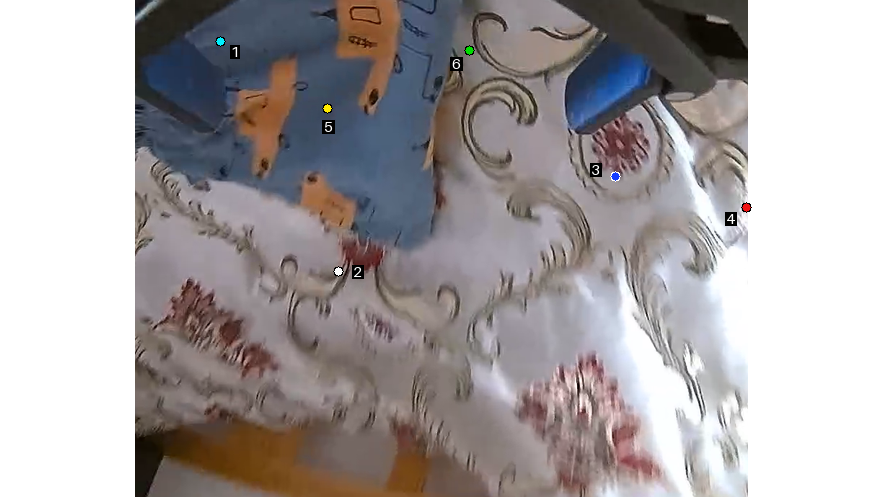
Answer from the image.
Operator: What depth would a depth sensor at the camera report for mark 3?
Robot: 31.3 centimetres
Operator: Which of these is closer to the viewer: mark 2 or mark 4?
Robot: Mark 4
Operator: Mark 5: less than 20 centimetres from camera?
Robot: No
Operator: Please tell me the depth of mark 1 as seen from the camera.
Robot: 26.0 centimetres
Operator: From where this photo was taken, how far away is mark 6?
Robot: 27.3 centimetres
